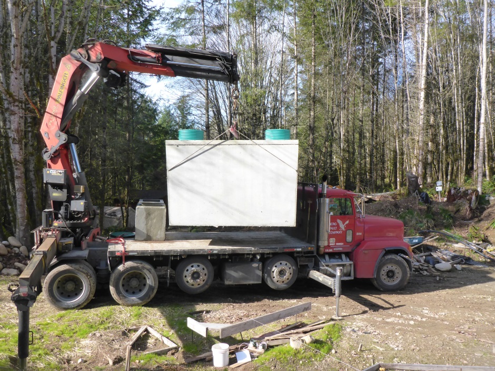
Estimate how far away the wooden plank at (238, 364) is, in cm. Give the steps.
Opposite edges: (230, 368), (250, 360)
Physical size ≈ 32.2 cm
Apparent size = sqrt((250 - 230)^2 + (368 - 360)^2) = 22 px
Focal length ≈ 380 px
Distance from the camera = focal length * physical size / apparent size = 380 * 32.2 / 22 = 556.2 cm
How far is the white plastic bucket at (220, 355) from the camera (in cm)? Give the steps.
Opposite edges: (220, 343), (220, 367)
Physical size ≈ 35.6 cm
Apparent size = 367 - 343 = 24 px
Distance from the camera = focal length * physical size / apparent size = 380 * 35.6 / 24 = 563.7 cm
